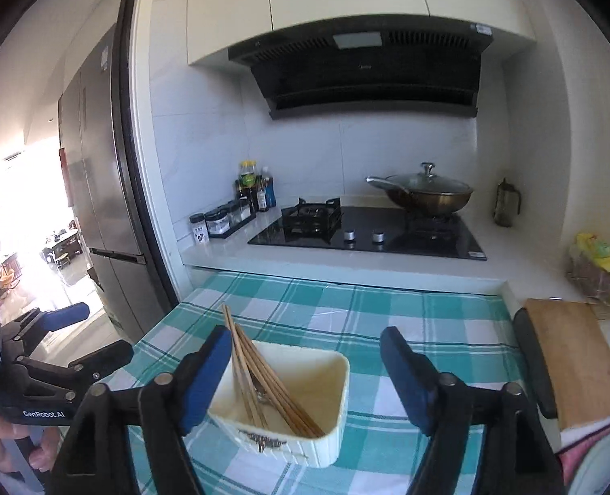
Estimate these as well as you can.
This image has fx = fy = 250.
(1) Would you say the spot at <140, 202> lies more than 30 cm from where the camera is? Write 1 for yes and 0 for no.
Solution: 1
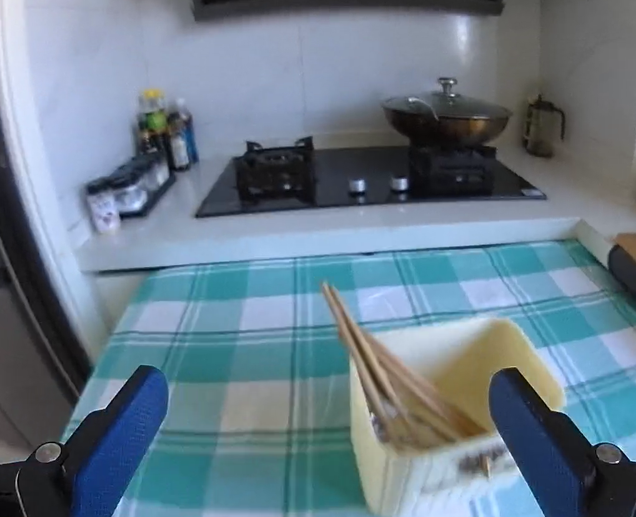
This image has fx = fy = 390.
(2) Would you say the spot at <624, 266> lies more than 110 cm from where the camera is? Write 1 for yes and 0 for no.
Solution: 0
